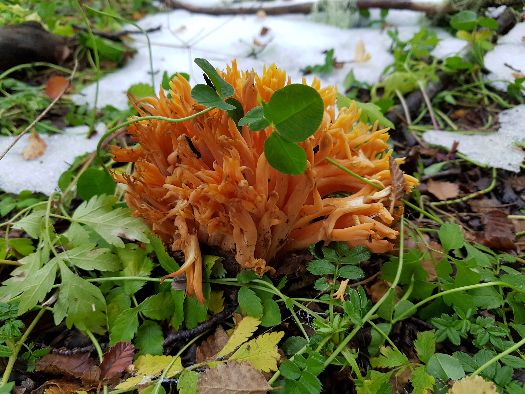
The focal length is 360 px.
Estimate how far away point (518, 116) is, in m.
0.261
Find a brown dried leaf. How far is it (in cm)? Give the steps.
Location: (65, 364)
Edge pixels: (36, 364), (94, 363)
Apparent size = sqrt((94 - 36)^2 + (364 - 363)^2) = 58 px
Real size: about 2.5 cm
Depth = focal length * real size / apparent size = 360 * 2.5 / 58 = 15.5 cm
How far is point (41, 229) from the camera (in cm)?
17.9
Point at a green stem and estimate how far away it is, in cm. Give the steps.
Location: (378, 303)
Edge pixels: (325, 367), (403, 221)
Apparent size = sqrt((403 - 325)^2 + (367 - 221)^2) = 166 px
Real size: about 6.8 cm
Depth = focal length * real size / apparent size = 360 * 6.8 / 166 = 14.7 cm
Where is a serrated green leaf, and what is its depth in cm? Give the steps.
Location: (111, 220)
Edge pixels: (78, 206), (148, 239)
Apparent size = sqrt((148 - 78)^2 + (239 - 206)^2) = 77 px
Real size: about 3.8 cm
Depth = focal length * real size / apparent size = 360 * 3.8 / 77 = 17.8 cm
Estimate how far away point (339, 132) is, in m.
0.163
